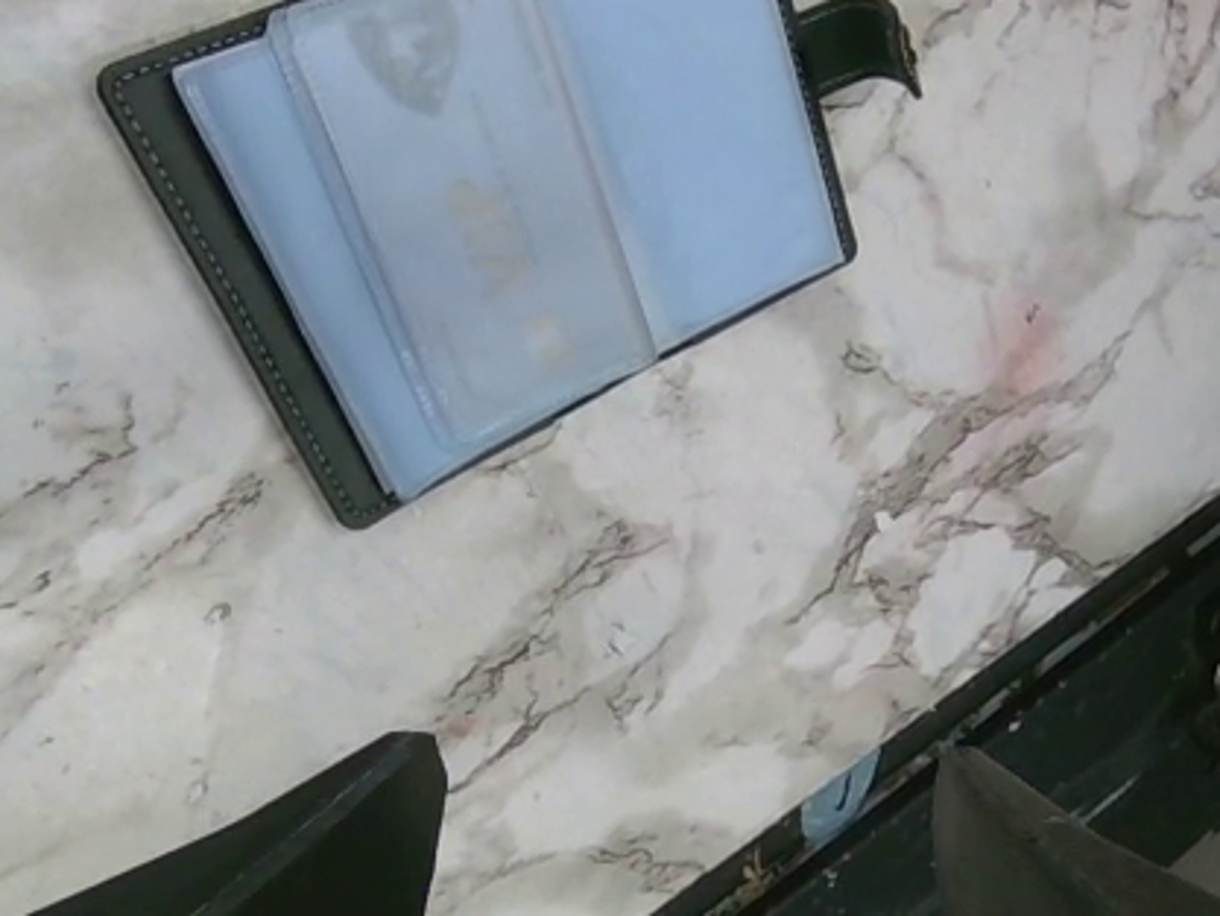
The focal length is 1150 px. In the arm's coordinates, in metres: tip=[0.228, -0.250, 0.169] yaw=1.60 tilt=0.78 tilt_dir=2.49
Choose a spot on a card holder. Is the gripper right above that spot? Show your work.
Card holder: pixel (466, 179)
Where the gripper would land: (356, 553)
Gap right in the picture: about 0.027 m
Gap up in the picture: about 0.084 m
Picture right, in the arm's axes = (cos(yaw), sin(yaw)) = (cos(1.60), sin(1.60)) = (-0.029, 1.000)
Picture up, in the arm's axes = (-sin(yaw), cos(yaw)) = (-1.000, -0.029)
Move = gap right * picture right + gap up * picture up = 0.027 * (-0.029, 1.000) + 0.084 * (-1.000, -0.029) = (-0.085, 0.025) m
Target = tip + move = (0.228, -0.250) + (-0.085, 0.025) = (0.143, -0.225) m
Length of the move = sqrt((-0.085)^2 + 0.025^2) = 0.089 m
Lined up (within 0.02 m)? 0.089 >= 0.02, so no
